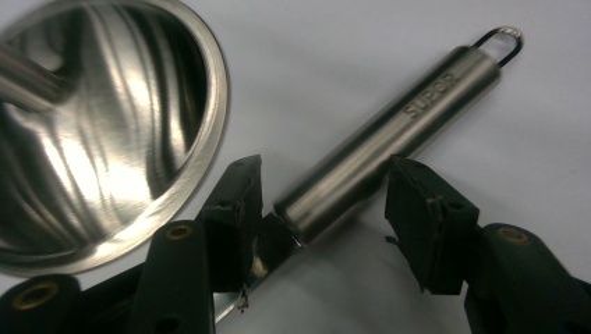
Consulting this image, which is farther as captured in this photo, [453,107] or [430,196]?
[453,107]

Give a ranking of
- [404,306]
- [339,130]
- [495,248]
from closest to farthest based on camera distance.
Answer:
[495,248]
[404,306]
[339,130]

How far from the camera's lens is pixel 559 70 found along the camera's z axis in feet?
0.417

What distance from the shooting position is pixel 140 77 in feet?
0.459

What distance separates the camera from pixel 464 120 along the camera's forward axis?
0.411ft

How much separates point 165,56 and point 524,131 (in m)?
0.160

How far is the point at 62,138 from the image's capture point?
0.132 meters

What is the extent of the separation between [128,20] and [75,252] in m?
0.110

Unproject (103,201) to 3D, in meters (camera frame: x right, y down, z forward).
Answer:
(-0.080, 0.015, 0.127)

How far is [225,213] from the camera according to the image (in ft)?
0.231

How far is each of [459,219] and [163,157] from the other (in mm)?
113

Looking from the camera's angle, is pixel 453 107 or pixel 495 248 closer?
pixel 495 248

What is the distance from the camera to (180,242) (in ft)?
0.208

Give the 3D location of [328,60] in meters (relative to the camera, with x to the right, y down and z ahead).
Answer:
(0.015, -0.049, 0.140)

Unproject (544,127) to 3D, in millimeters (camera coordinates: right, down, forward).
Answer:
(100, -16, 121)

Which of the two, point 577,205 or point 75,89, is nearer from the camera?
point 577,205

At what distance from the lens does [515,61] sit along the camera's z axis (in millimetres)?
130

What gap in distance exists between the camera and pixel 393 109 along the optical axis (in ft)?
0.390

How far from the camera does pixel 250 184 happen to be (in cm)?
8.4

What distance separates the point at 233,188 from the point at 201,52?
0.091m

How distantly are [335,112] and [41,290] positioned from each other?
11.1 cm

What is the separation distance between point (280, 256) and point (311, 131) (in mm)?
54

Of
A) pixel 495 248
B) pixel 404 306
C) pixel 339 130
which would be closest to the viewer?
pixel 495 248
